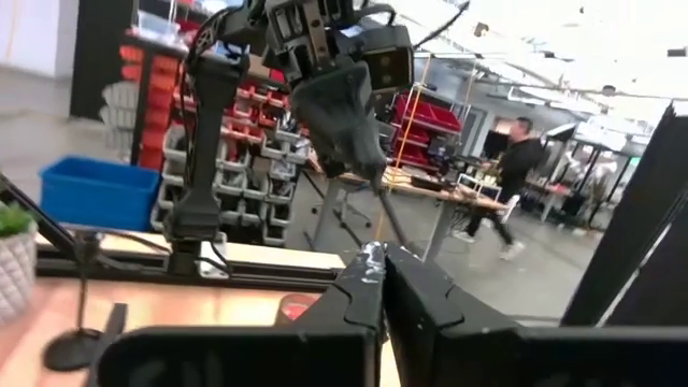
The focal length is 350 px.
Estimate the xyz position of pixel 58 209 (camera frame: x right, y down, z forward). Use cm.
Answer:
(-155.1, 7.0, 187.2)

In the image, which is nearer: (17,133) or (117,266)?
(117,266)

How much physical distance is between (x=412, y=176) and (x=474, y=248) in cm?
187.7

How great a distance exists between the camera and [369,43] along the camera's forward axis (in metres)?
0.291

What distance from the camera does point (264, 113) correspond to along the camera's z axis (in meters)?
2.260

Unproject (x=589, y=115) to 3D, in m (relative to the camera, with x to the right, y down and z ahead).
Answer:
(3.385, -1.118, 4.807)

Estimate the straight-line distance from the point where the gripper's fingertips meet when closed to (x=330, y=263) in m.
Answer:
0.798

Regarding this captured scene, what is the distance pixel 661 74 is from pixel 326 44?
18.527 ft

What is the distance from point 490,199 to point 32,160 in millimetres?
3707

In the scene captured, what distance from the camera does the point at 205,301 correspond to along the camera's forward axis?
0.618 m

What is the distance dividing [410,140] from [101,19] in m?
3.813

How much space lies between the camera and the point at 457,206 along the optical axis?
303.6 centimetres

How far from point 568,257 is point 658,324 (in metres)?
3.466

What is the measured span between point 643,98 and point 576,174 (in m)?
1.206

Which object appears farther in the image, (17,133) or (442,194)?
(17,133)

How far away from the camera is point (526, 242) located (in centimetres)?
502.6

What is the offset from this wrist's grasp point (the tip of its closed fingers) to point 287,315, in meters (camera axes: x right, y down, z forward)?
(-0.095, 0.156, 0.402)

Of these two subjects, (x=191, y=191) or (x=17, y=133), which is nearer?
(x=191, y=191)

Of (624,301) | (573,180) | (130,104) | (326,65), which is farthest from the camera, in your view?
(573,180)

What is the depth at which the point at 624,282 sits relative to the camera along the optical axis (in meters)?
2.074

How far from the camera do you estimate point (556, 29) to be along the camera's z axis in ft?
14.415

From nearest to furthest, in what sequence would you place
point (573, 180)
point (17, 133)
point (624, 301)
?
1. point (624, 301)
2. point (17, 133)
3. point (573, 180)

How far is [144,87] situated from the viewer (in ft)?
7.449

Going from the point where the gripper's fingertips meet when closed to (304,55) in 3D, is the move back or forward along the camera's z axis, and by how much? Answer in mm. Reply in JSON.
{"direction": "forward", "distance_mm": 144}

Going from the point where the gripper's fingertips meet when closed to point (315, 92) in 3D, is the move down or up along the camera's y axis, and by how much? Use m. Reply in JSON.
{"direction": "up", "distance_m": 0.094}

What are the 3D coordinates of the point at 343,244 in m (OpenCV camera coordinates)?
(-0.019, 0.441, 3.195)

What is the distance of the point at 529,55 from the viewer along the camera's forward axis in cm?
478.9
